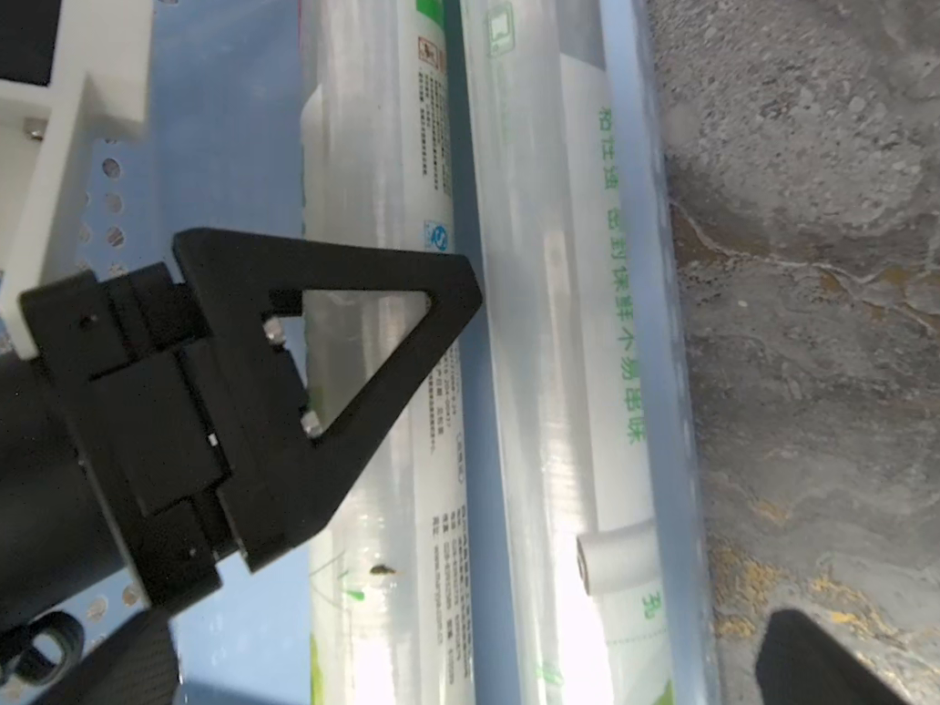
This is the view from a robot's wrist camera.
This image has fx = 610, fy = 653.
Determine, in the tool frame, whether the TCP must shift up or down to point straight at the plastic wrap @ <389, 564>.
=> down
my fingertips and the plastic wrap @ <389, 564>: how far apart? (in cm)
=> 7.9
